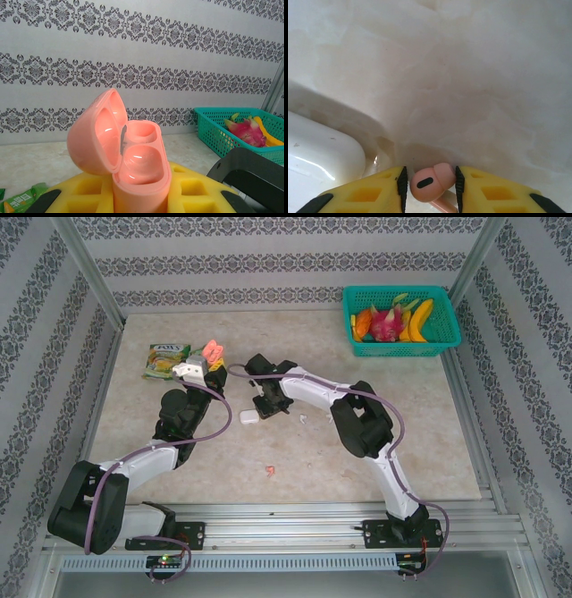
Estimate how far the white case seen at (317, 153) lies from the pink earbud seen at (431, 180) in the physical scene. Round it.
5 centimetres

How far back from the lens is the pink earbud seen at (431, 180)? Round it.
9 centimetres

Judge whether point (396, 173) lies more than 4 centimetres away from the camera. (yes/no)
yes

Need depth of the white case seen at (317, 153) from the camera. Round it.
7 centimetres

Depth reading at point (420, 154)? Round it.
9 centimetres

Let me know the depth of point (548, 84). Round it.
8 centimetres

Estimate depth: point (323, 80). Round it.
9 centimetres

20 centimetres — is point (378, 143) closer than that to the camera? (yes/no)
yes

